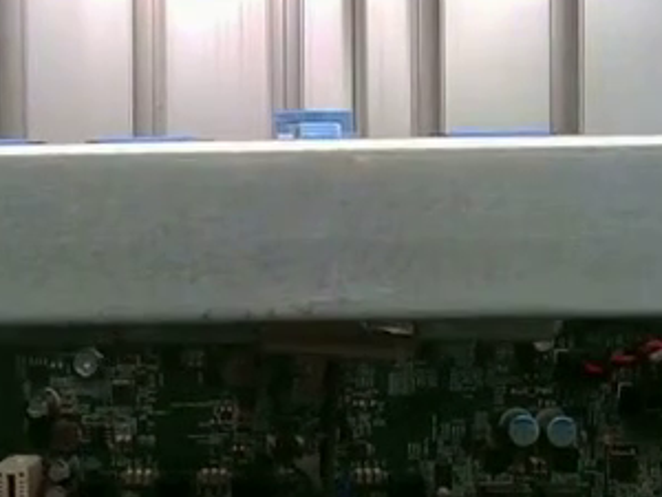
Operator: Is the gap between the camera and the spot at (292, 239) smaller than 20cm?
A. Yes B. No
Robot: A
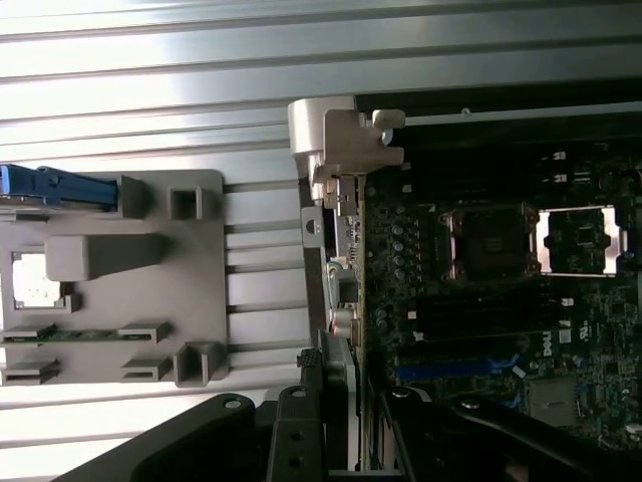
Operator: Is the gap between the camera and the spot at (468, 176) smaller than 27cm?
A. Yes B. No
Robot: B
